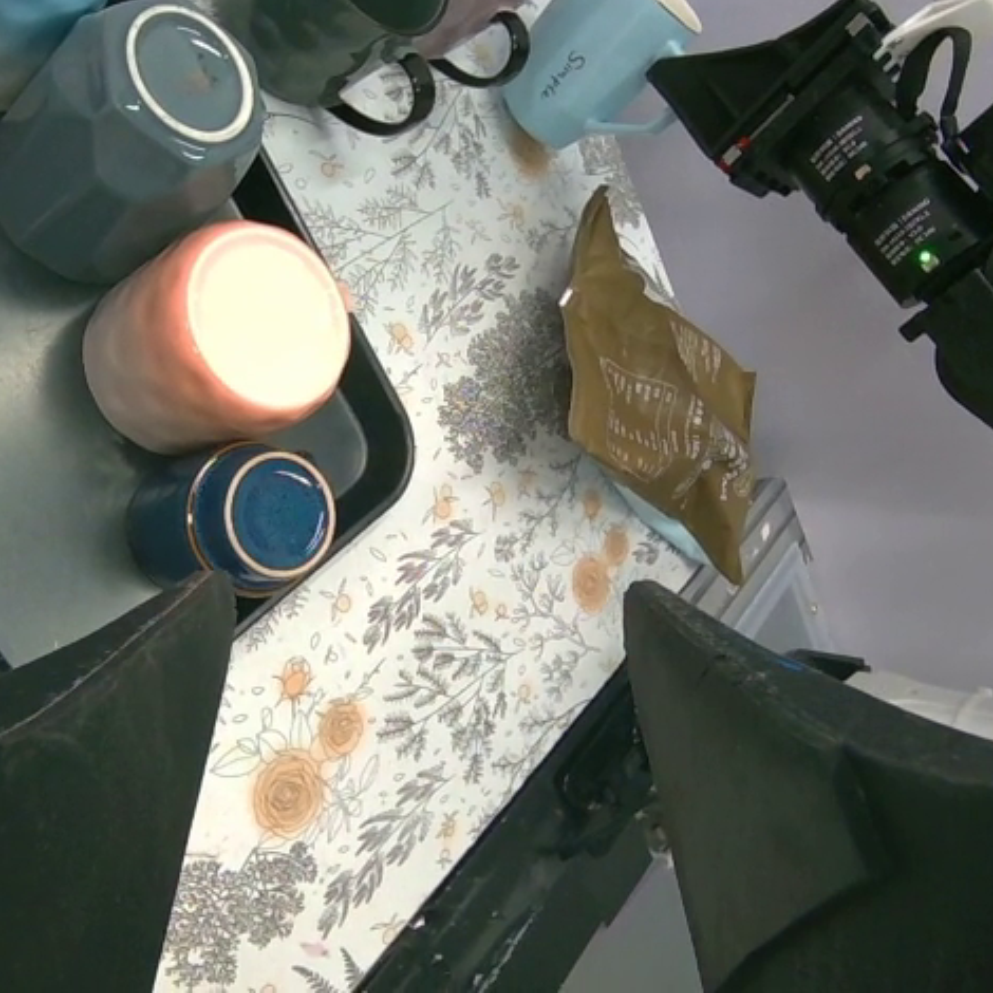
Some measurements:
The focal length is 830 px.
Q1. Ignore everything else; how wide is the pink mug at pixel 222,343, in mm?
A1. 78 millimetres.

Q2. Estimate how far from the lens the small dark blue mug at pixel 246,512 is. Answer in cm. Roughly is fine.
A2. 32 centimetres.

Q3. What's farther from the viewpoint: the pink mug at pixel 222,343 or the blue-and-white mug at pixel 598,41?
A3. The blue-and-white mug.

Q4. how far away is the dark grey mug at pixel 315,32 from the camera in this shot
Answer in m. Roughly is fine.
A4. 0.39 metres.

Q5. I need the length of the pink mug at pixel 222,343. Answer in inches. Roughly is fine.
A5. 5 inches.

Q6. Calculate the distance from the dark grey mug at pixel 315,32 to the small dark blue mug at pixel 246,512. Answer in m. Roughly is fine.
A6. 0.24 metres.

